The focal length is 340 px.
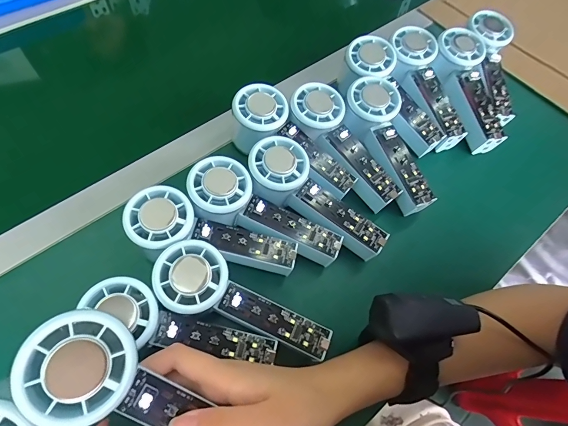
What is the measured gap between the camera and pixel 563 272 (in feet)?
2.142

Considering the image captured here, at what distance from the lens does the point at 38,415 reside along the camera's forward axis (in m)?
0.159

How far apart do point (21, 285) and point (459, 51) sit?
26.40 inches

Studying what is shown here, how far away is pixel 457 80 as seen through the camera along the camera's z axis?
0.418 metres

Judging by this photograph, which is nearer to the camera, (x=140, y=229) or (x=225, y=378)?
(x=225, y=378)

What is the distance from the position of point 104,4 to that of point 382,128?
48.9 centimetres

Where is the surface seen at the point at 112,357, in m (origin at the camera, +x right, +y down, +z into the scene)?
(-0.095, 0.080, 0.180)

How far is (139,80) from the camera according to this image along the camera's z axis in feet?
3.041

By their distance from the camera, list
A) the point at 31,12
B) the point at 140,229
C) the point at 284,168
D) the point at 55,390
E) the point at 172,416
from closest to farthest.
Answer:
the point at 55,390
the point at 172,416
the point at 140,229
the point at 284,168
the point at 31,12

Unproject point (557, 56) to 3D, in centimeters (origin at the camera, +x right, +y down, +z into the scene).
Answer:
(36.2, -20.8, 47.3)

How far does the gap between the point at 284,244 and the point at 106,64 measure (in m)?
0.866

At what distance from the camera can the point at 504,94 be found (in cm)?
42.0

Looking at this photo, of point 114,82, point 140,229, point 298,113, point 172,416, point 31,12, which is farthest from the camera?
point 114,82

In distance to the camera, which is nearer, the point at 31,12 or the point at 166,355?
the point at 166,355

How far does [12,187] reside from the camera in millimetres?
912

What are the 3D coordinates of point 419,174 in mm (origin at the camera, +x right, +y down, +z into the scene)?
(137, -39, 353)

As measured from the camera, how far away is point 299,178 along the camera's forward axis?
316 mm

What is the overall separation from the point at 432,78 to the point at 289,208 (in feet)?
0.752

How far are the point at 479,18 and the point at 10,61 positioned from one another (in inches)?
28.66

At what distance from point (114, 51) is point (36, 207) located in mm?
516

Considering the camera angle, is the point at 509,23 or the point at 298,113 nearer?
the point at 298,113

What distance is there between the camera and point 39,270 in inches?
18.96

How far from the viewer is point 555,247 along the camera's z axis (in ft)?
2.134
